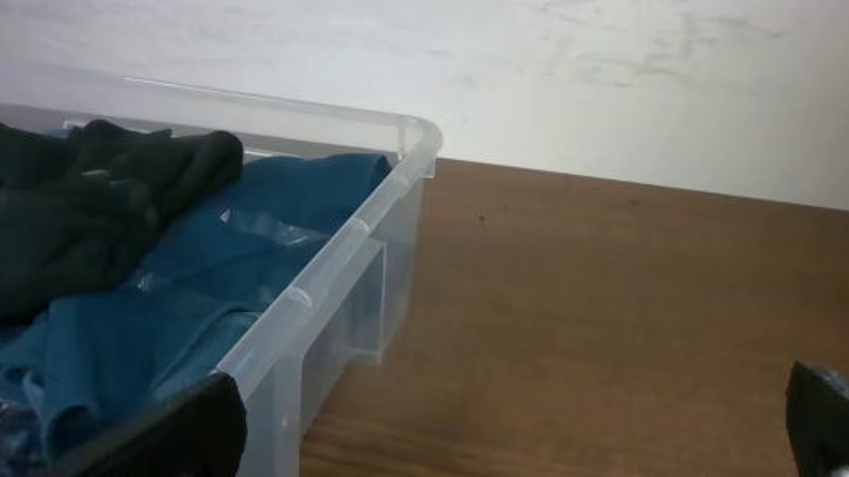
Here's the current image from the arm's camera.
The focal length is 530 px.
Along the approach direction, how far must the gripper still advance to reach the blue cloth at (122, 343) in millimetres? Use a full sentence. Moving straight along its axis, the tool tip reaches the level of the blue cloth at (122, 343) after 91 millimeters.
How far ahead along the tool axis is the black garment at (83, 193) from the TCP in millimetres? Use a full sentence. Along the tool axis, the black garment at (83, 193) sits beyond the tool tip by 155 millimeters.
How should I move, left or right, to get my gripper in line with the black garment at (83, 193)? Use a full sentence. Measured against the claw, the black garment at (83, 193) lies left.
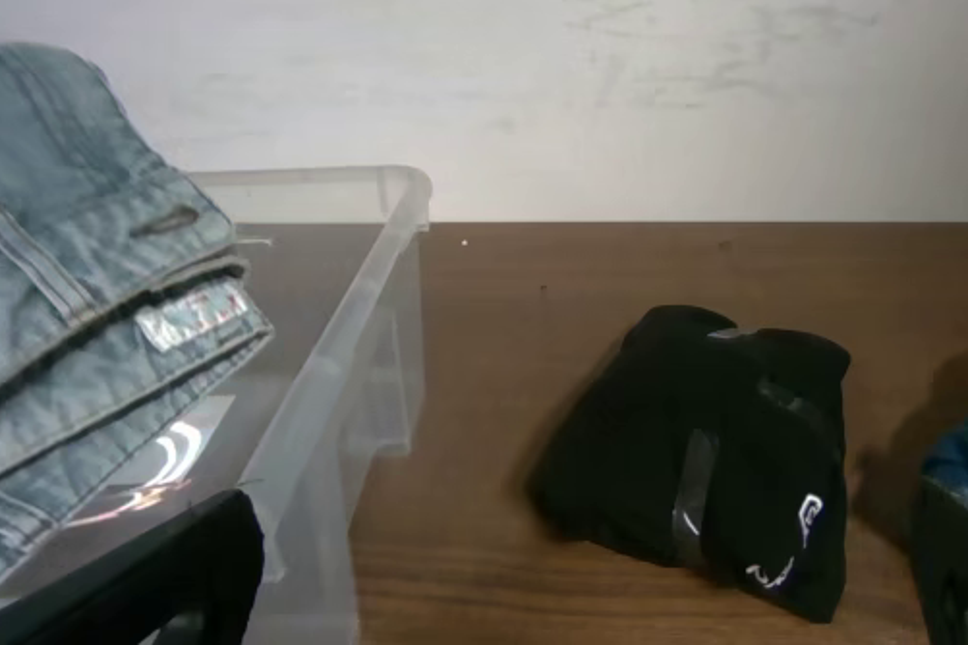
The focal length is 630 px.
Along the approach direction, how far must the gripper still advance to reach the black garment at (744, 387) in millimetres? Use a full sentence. Moving straight along its axis, the tool tip reaches the level of the black garment at (744, 387) after 190 millimeters.
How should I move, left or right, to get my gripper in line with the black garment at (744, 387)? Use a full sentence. Measured against the claw, the black garment at (744, 387) lies right.
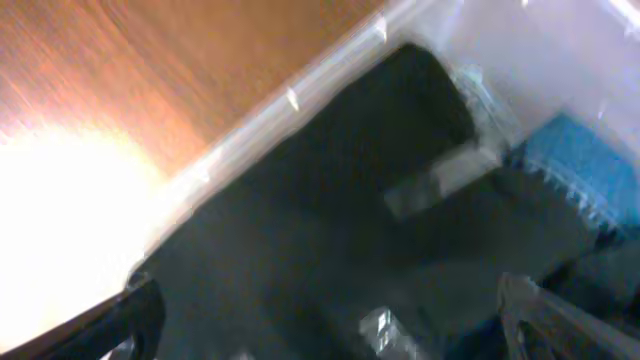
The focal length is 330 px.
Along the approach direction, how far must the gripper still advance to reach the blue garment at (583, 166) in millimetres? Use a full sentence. Moving straight along its axis, the tool tip reaches the level of the blue garment after 80 millimeters.
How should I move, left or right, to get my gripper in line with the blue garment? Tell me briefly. Measured against the claw, the blue garment lies right.
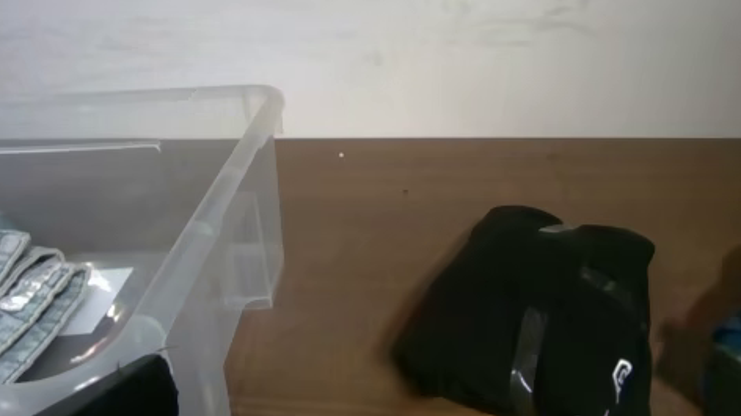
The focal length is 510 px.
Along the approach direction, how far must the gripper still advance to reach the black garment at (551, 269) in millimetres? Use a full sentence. Moving straight along its axis, the tool tip reaches the level of the black garment at (551, 269) after 194 millimeters.
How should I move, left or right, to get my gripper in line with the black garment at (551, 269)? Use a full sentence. Measured against the claw, the black garment at (551, 269) lies right.
